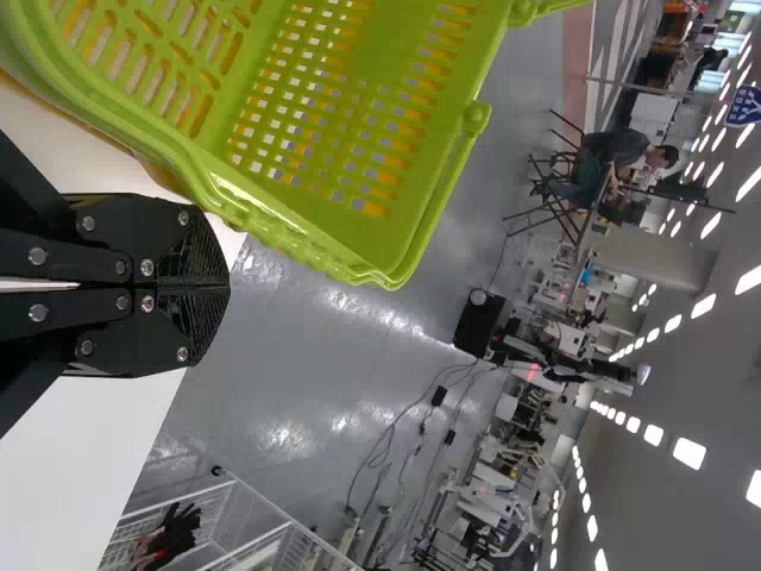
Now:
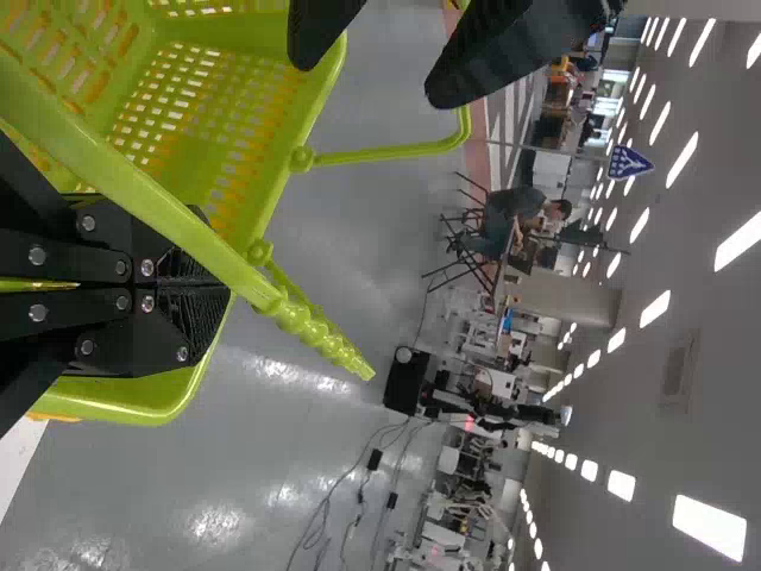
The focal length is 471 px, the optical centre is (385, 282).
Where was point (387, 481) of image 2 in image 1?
[446, 418]
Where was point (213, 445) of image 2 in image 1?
[299, 360]
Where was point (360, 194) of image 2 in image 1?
hidden
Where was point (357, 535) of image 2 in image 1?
[415, 464]
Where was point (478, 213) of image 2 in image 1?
[569, 157]
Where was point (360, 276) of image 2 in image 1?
[445, 212]
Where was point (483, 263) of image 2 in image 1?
[570, 210]
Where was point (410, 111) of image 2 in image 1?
[512, 38]
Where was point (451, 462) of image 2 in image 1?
[508, 409]
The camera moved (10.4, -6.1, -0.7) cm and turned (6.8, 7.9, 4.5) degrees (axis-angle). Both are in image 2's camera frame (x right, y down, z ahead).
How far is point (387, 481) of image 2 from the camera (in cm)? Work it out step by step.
Same point in image 1: (446, 418)
Lens distortion: small
Without the rotation = (446, 418) rotated by (-6.8, -7.9, -4.5) degrees = (395, 476)
Disparity in x = 395 - 387 = 8 px, too small to triangulate
Depth by eye ≈ 519.2 cm
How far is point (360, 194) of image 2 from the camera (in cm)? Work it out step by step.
Same point in image 1: hidden, so can't triangulate
Depth by eye ≈ 281.8 cm
